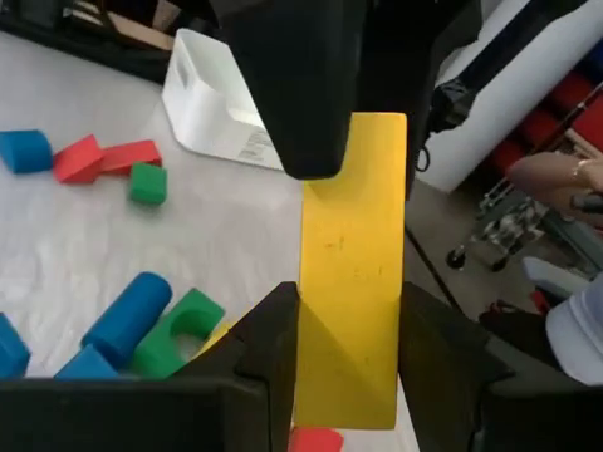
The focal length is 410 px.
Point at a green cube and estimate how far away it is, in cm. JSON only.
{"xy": [150, 176], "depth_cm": 35.4}
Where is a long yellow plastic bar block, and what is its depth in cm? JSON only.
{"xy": [353, 202], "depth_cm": 9.9}
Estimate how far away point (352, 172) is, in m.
0.099
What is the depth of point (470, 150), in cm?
306.3
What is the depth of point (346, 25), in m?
0.076
